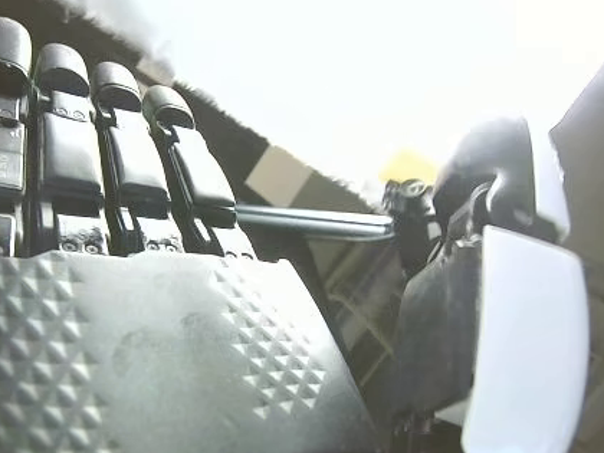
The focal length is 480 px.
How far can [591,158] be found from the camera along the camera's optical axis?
5.746ft

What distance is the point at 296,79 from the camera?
1.758 feet

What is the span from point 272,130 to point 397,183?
183 mm

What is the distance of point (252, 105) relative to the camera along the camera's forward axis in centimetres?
53.5

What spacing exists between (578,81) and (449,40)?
0.250m

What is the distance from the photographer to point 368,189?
0.634 meters

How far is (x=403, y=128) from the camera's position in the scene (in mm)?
622

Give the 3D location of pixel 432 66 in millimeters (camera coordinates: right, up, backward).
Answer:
(155, 192, -596)

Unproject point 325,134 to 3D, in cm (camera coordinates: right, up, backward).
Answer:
(2.7, 10.9, -57.7)

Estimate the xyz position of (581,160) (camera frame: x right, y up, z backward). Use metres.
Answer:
(0.974, 0.231, -1.763)

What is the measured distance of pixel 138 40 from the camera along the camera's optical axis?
46.4cm

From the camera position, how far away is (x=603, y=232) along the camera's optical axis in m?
1.688

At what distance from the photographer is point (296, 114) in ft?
1.821

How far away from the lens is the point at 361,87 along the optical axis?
56.9 centimetres
